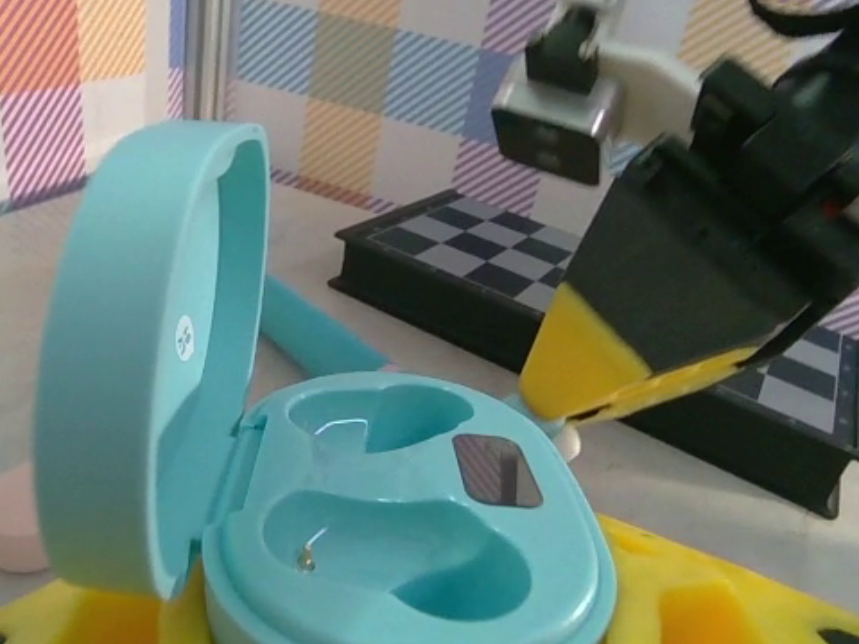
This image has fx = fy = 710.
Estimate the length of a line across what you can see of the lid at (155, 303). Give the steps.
Physical span: about 4.0 cm
Edges: (109, 587), (185, 121)
Span in pixels = sqrt((185 - 109)^2 + (587 - 121)^2) = 472 px
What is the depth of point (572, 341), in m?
0.19
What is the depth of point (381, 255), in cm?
49.9
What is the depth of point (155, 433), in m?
0.05
